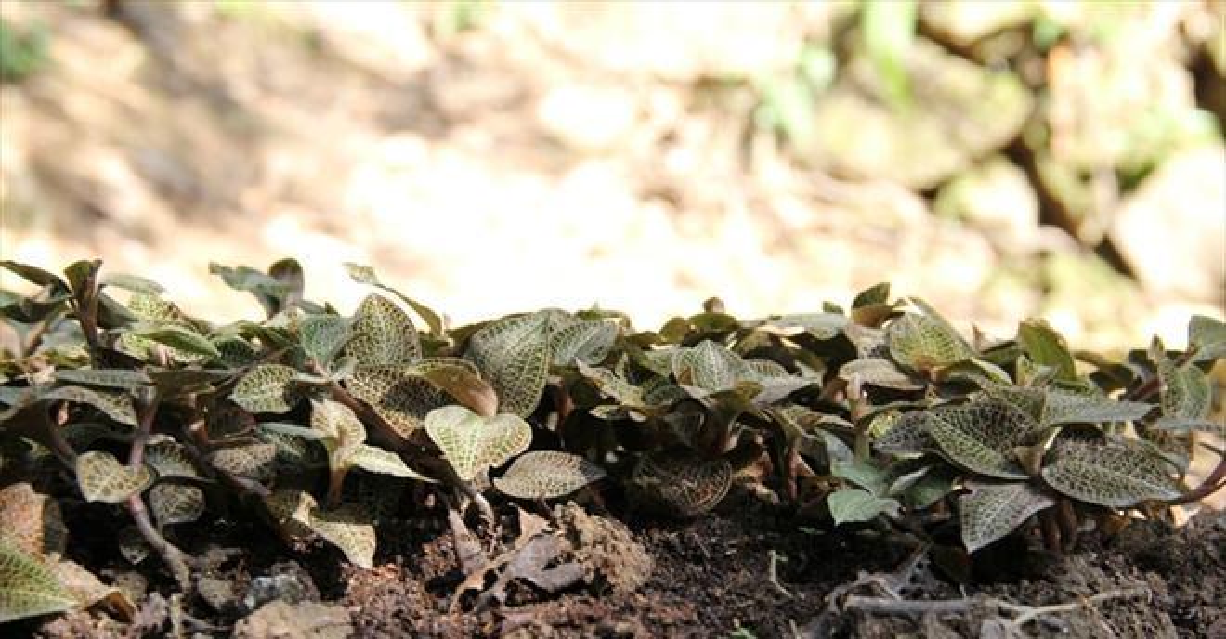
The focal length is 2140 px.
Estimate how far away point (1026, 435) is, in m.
0.629
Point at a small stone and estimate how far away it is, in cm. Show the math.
Position in the image: (281, 586)
Edge pixels: (244, 597), (313, 582)
Apparent span = sqrt((313 - 244)**2 + (597 - 582)**2) = 71 px
Actual span ~ 2.0 cm
Depth = focal length * actual span / apparent span = 2140 * 2.0 / 71 = 60.3 cm
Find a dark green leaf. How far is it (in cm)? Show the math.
Position in the image: (1109, 474)
Edge pixels: (1046, 467), (1178, 485)
Apparent span = sqrt((1178 - 1046)**2 + (485 - 467)**2) = 133 px
Actual span ~ 3.9 cm
Depth = focal length * actual span / apparent span = 2140 * 3.9 / 133 = 62.8 cm
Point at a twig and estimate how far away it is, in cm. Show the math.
Position in the image: (981, 602)
Edge pixels: (844, 606), (1148, 595)
Apparent span = sqrt((1148 - 844)**2 + (606 - 595)**2) = 304 px
Actual span ~ 8.5 cm
Depth = focal length * actual span / apparent span = 2140 * 8.5 / 304 = 59.8 cm
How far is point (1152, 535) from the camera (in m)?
0.681
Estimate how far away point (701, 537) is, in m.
0.658
